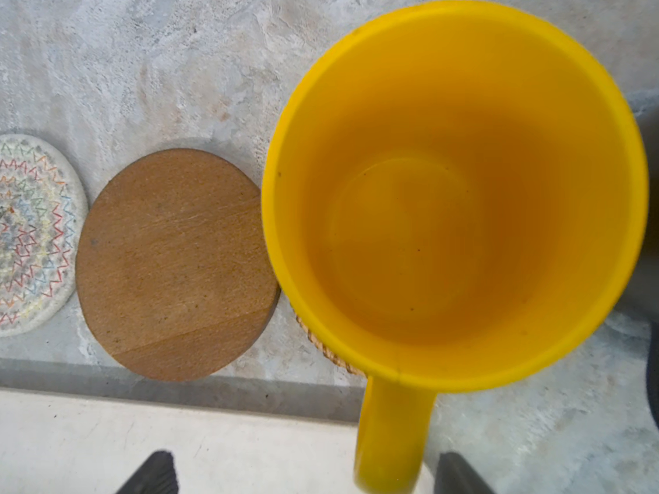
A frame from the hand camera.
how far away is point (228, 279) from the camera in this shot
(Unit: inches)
Estimated at 7.4 inches.
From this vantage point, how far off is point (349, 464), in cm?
Close to 18.2 centimeters.
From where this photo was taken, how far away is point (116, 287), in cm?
19.3 centimeters, roughly.
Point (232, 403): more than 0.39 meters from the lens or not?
no
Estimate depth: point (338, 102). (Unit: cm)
The depth is 10.7 centimeters.
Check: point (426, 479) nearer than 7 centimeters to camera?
no
